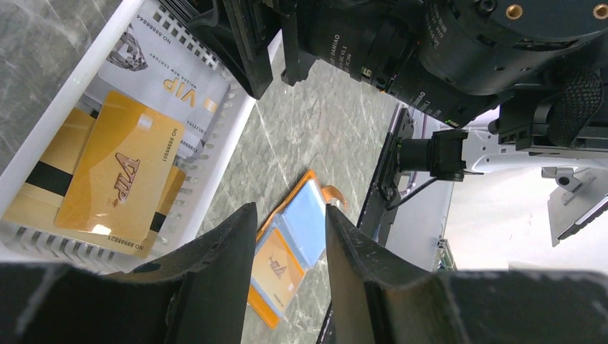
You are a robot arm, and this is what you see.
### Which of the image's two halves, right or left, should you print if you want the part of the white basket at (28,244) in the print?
Left

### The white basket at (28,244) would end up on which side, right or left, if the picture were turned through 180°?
Right

